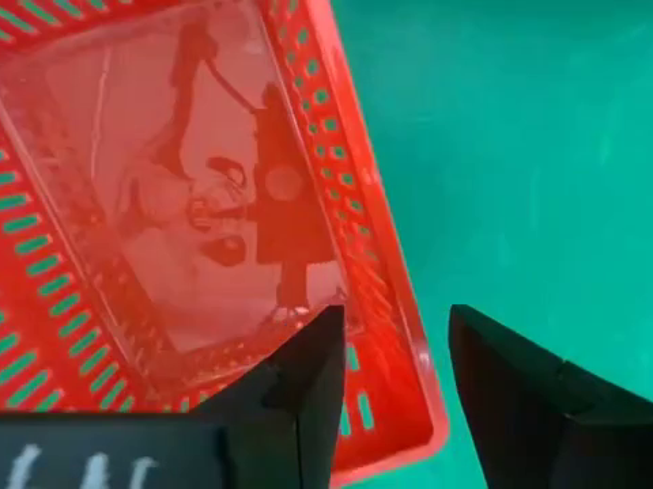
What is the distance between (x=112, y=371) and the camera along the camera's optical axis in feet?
0.51

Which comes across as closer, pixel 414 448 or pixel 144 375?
pixel 414 448

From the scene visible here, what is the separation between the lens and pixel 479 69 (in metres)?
0.14

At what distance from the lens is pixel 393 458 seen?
105 mm

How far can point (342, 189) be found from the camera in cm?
13.5

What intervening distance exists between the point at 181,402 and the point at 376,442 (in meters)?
0.09

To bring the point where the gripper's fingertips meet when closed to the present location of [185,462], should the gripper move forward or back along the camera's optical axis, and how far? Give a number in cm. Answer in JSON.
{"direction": "back", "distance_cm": 7.2}

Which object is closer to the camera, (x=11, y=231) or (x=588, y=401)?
(x=588, y=401)

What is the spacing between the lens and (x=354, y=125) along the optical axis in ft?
0.31

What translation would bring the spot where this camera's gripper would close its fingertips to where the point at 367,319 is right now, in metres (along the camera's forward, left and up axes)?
(0.041, 0.003, -0.006)

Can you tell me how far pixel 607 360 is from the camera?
0.17 meters

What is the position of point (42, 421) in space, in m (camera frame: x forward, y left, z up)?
(0.036, 0.022, -0.014)

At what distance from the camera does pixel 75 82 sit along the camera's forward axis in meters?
0.14

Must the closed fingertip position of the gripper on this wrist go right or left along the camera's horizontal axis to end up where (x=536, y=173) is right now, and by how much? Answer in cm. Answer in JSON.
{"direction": "right", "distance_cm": 5.6}

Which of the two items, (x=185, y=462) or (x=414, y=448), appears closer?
(x=185, y=462)

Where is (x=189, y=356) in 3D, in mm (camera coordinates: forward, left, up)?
(162, 49, -41)

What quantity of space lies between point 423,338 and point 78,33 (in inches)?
5.25

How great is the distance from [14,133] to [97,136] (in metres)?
0.03

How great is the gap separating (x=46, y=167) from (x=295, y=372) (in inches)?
4.81

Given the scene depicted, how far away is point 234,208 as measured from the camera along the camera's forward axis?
14.9cm

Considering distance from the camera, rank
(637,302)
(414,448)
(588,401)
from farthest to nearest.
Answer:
(637,302)
(414,448)
(588,401)

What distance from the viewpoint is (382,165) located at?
14.8cm

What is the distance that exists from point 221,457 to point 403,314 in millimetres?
69

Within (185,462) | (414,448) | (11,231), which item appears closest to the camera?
(185,462)

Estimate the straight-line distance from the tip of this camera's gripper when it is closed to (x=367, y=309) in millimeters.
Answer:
39

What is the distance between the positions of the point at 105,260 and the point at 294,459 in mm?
123

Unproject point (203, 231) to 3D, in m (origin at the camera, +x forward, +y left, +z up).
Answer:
(0.151, 0.041, 0.004)
